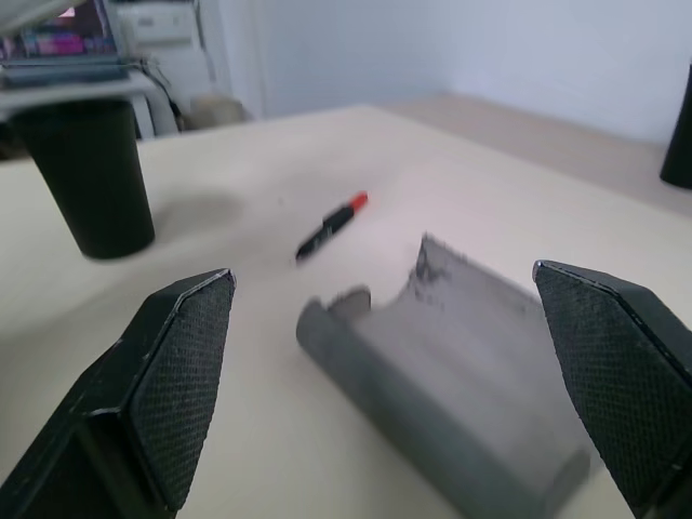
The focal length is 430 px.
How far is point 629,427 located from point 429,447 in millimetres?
126

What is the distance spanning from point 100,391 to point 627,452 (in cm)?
8.1

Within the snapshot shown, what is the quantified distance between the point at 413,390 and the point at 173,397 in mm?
153

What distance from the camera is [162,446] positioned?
0.206 ft

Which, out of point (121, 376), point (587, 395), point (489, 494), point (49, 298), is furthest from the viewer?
point (49, 298)

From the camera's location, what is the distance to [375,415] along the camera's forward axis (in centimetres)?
20.3

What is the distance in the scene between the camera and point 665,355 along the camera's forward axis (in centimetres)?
6.1

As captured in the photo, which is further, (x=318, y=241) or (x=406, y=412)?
(x=318, y=241)

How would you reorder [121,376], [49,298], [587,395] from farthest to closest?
[49,298]
[587,395]
[121,376]

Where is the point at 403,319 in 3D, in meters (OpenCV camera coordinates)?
(0.040, 0.039, 0.268)

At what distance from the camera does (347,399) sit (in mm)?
221

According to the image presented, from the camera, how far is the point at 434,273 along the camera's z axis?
29.8 centimetres

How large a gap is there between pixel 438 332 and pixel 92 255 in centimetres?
27.4

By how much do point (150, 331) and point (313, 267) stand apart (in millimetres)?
258

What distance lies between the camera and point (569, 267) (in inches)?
3.60

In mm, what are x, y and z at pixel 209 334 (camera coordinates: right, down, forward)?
(-26, 15, 84)

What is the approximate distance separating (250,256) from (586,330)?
0.29m

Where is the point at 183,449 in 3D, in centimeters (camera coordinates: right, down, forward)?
(-2.6, 3.1, 6.9)

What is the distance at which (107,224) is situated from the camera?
0.32 metres

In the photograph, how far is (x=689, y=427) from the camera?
5.7 centimetres

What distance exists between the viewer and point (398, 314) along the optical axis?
0.27 metres

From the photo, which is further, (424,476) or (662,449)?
(424,476)

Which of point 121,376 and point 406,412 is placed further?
point 406,412
